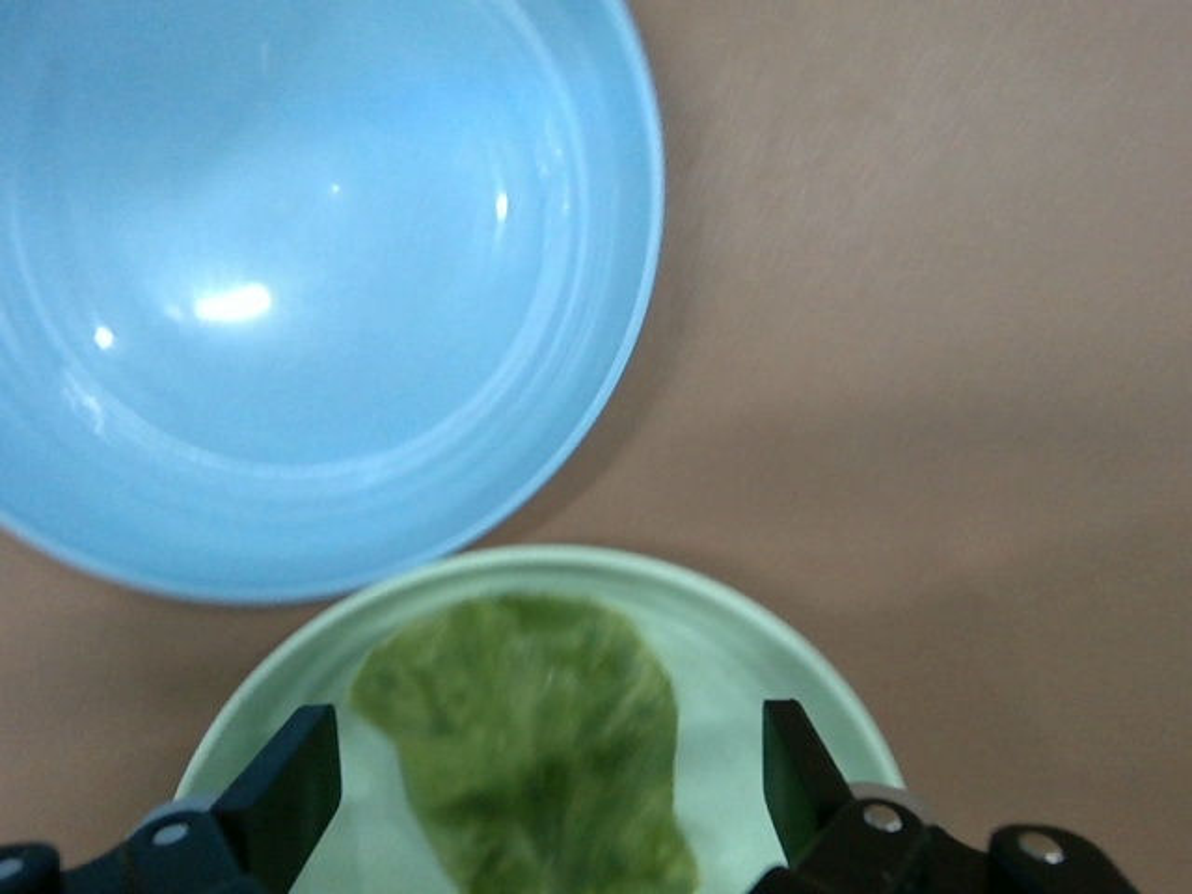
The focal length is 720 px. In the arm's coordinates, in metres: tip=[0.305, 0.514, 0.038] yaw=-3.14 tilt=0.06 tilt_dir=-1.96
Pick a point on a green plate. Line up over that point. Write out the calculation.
Green plate: at (792, 643)
Spot straight below the gripper: (556, 669)
Error right in the image: about 0.058 m
Error up in the image: about 0.011 m
Image right, in the arm's axes = (cos(yaw), sin(yaw)) = (cos(-3.14), sin(-3.14)) = (-1.000, -0.002)
Image up, in the arm's axes = (-sin(yaw), cos(yaw)) = (0.002, -1.000)
Move = error right * image right + error up * image up = 0.058 * (-1.000, -0.002) + 0.011 * (0.002, -1.000) = (-0.058, -0.011) m
Target = tip + move = (0.305, 0.514) + (-0.058, -0.011) = (0.247, 0.503) m
Distance to move = sqrt((-0.058)^2 + (-0.011)^2) = 0.059 m
Lined up already (within 0.02 m)? 0.059 >= 0.02, so no
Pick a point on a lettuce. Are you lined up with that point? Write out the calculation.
Lettuce: at (533, 738)
Spot straight below the gripper: (556, 669)
Error right in the image: about -0.006 m
Error up in the image: about -0.018 m
Image right, in the arm's axes = (cos(yaw), sin(yaw)) = (cos(-3.14), sin(-3.14)) = (-1.000, -0.002)
Image up, in the arm's axes = (-sin(yaw), cos(yaw)) = (0.002, -1.000)
Move = error right * image right + error up * image up = -0.006 * (-1.000, -0.002) + (-0.018) * (0.002, -1.000) = (0.006, 0.018) m
Target = tip + move = (0.305, 0.514) + (0.006, 0.018) = (0.311, 0.532) m
Distance to move = sqrt(0.006^2 + 0.018^2) = 0.019 m
Lined up (within 0.02 m)? 0.019 < 0.02, so yes
